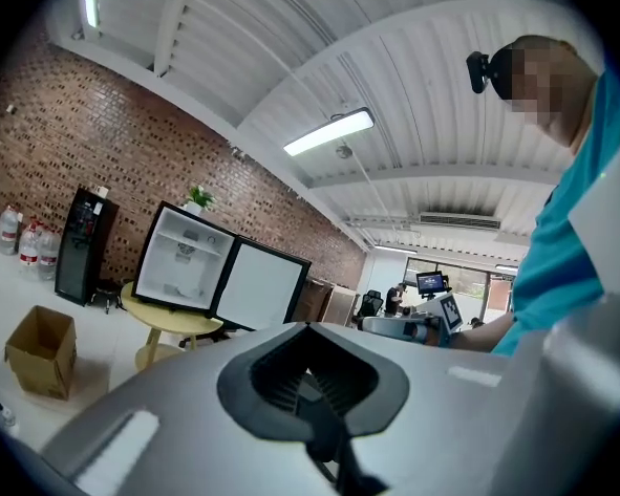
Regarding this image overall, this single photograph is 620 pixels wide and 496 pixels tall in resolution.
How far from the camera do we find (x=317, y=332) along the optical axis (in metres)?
0.09

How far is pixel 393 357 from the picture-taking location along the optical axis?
5.6cm

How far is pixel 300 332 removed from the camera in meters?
0.09

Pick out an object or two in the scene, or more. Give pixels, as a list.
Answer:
- fridge (184, 260)

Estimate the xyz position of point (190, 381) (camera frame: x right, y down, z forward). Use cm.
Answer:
(-4.4, 4.9, 3.9)

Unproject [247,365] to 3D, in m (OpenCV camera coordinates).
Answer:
(-0.027, 0.050, 0.055)

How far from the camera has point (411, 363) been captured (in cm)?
5.0

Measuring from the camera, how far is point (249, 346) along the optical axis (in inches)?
2.64

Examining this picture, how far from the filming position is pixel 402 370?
0.05 meters

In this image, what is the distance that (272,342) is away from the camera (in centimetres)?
7.5

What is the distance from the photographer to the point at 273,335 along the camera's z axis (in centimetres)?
8.1
